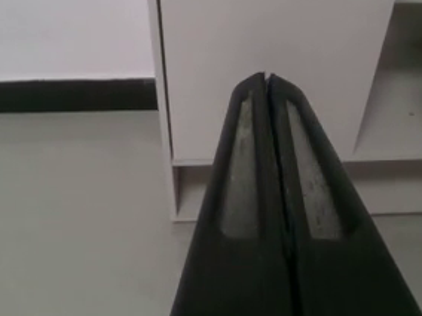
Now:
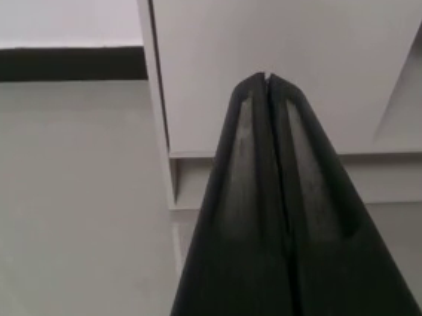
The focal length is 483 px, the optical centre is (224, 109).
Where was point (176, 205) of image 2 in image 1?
[177, 216]
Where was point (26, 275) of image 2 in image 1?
[39, 281]
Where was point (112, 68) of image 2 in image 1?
[121, 100]
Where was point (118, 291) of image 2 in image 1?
[124, 295]
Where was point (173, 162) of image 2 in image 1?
[175, 172]
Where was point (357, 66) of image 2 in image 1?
[334, 76]
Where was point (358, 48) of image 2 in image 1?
[334, 60]
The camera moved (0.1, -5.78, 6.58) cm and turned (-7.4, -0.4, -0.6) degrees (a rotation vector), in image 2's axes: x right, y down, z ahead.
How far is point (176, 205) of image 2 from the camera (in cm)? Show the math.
Same point in image 1: (177, 216)
Lens distortion: small
Without the rotation = (177, 216) rotated by (7.4, 0.4, 0.6) degrees = (181, 152)
Parallax in y = 152 - 205 = -53 px
Pixels from centre = 152 - 109 = 43 px
Depth = (focal length × move down - pixels from centre × move ahead) / parallax = (483 × (-5.78) - 43 × 6.58) / (-53) = (-2791.74 - 282.94) / (-53) = -3074.68 / (-53) = 58.0 cm
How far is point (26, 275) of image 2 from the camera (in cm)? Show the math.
Same point in image 1: (39, 281)
Lens distortion: small
Without the rotation = (39, 281) rotated by (7.4, 0.4, 0.6) degrees = (48, 211)
Parallax in y = 211 - 275 = -64 px
Pixels from centre = 211 - 109 = 102 px
Depth = (focal length × move down - pixels from centre × move ahead) / parallax = (483 × (-5.78) - 102 × 6.58) / (-64) = (-2791.74 - 671.16) / (-64) = -3462.9 / (-64) = 54.1 cm
